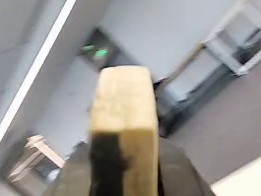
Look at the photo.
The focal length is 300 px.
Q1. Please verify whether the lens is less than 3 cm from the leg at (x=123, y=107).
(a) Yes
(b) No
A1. b

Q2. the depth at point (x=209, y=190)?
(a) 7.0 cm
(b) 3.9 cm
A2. a

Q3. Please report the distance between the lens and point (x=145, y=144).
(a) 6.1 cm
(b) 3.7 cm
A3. a

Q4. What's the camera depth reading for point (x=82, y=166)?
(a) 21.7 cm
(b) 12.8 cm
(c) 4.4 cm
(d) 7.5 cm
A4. d

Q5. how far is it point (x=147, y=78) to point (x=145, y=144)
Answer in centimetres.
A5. 2.4 cm

